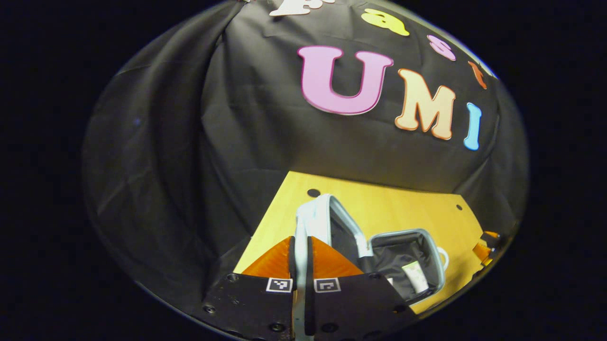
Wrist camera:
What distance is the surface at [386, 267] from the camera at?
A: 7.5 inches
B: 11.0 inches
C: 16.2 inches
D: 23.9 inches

B: 11.0 inches

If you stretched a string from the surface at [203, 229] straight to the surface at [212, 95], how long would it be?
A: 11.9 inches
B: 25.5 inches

B: 25.5 inches

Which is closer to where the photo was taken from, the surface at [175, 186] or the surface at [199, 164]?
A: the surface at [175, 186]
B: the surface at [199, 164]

A: the surface at [175, 186]

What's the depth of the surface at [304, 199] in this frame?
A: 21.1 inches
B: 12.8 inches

A: 21.1 inches

